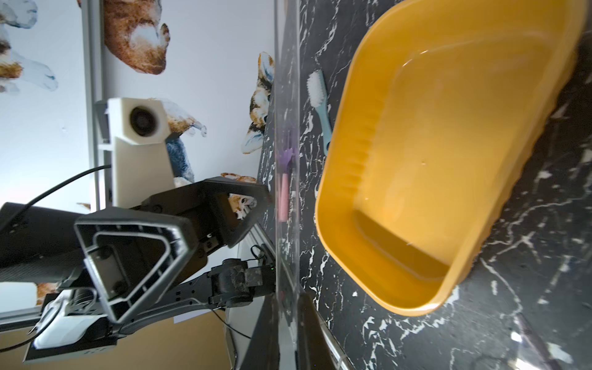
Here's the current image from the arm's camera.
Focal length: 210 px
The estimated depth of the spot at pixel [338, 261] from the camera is 240 millimeters.
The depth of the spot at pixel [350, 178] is 283 millimeters.
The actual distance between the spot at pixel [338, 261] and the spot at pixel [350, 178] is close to 104 millimeters.
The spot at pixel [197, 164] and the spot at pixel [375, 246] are 579 millimeters apart.
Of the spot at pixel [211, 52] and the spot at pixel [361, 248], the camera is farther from the spot at pixel [211, 52].
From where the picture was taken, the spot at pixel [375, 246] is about 264 millimeters away.
